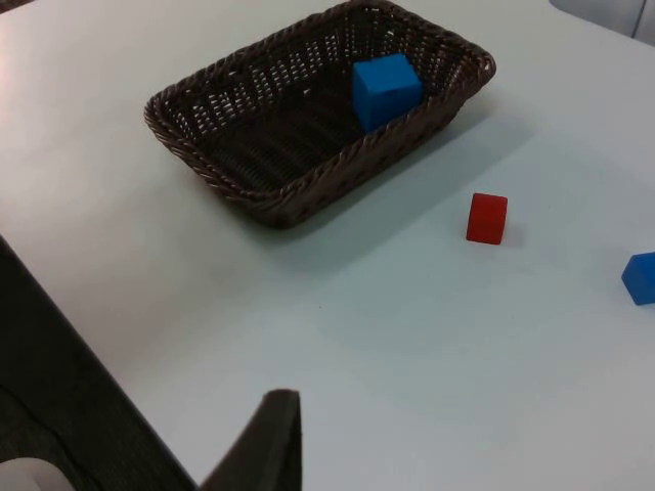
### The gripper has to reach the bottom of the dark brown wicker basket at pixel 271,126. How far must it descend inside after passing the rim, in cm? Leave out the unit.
5.8

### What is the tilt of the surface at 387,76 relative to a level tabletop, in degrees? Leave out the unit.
2

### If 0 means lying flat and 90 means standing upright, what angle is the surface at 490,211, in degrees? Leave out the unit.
9

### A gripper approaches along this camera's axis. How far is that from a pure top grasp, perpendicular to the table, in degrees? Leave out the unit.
43

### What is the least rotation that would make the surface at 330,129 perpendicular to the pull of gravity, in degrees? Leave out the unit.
2

